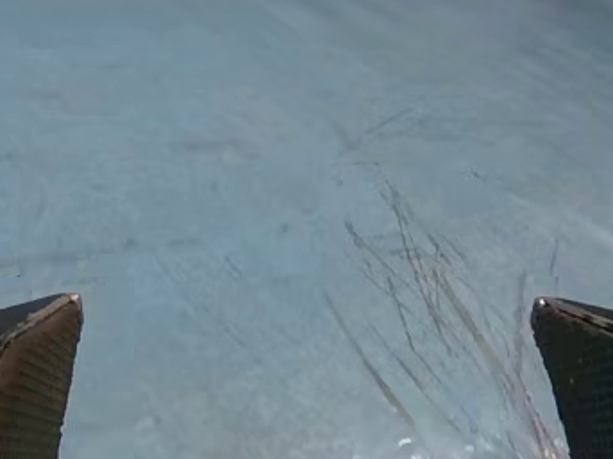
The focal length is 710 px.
The image puts the spot at pixel (81, 161) at a depth of nine inches.
The image puts the spot at pixel (551, 259) at a depth of eleven inches.
Along the camera's viewing axis, the spot at pixel (295, 427) is seven inches out.
In this image, the depth of the spot at pixel (302, 143) is roughly eleven inches.
The spot at pixel (551, 259) and the spot at pixel (242, 158) sit about five inches from each other.
The estimated depth of the spot at pixel (163, 429) from the camera is six inches.
The distance between the lens and the spot at pixel (290, 59) is fourteen inches.
The vector from the spot at pixel (290, 59) to the spot at pixel (302, 143) has a length of three inches.
